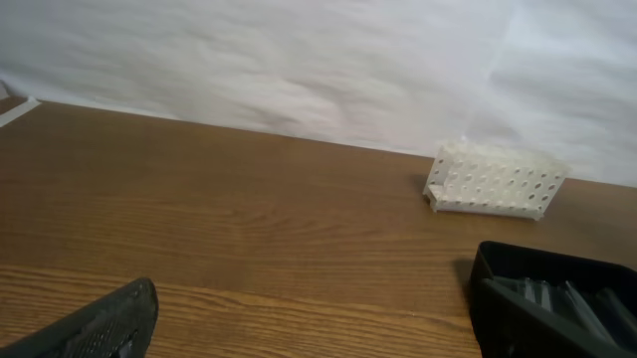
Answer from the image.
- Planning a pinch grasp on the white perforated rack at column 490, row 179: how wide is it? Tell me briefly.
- Close to 10.1 centimetres.
